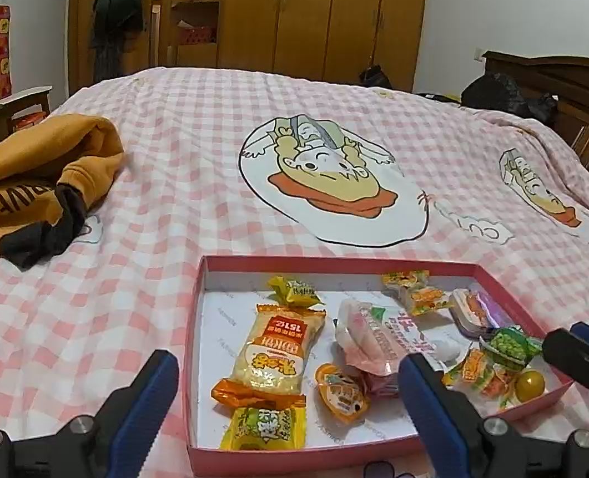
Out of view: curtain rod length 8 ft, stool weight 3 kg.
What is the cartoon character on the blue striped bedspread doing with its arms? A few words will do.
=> The bedspread is pink and white checked; the arms are raised.
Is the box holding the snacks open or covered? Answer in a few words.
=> Open, with no lid on
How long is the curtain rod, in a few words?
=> 8 ft
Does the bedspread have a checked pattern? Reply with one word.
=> Yes
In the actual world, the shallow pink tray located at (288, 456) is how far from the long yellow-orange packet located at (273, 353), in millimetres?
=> about 71 mm
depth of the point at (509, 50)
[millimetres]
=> about 1544 mm
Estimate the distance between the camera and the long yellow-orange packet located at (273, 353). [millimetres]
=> about 194 mm
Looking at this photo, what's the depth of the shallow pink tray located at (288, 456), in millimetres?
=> about 131 mm
